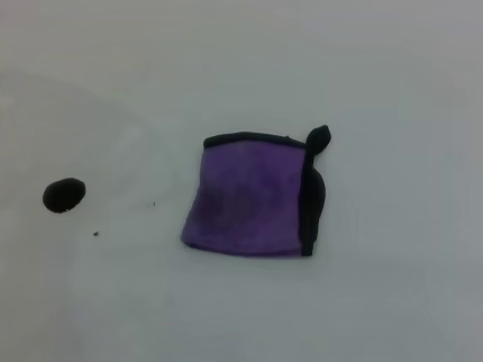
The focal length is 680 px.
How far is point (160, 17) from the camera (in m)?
0.684
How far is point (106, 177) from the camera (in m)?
0.616
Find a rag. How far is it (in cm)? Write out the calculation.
Location: (248, 202)
Edge pixels: (199, 183), (324, 194)
Span in the image = √((324 - 199)² + (194 - 183)²) = 125 px
True span ≈ 11.0 cm
Depth = focal length · true span / span in the image = 680 · 11.0 / 125 = 59.8 cm
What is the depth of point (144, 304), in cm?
54.7
